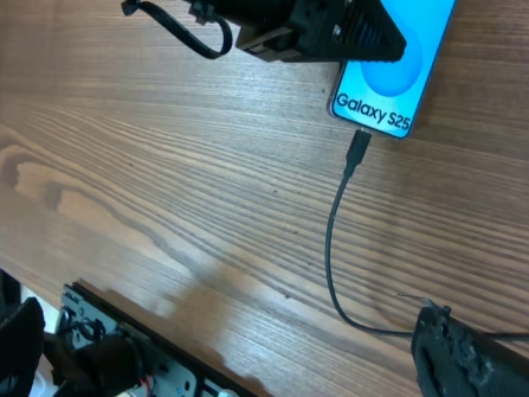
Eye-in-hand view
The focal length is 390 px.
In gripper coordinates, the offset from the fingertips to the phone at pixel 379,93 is 10.9 centimeters to the right, 1.4 centimeters up and 21.2 centimeters forward.
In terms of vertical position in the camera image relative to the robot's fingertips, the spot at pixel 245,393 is further down.
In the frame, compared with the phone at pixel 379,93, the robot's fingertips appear lower.
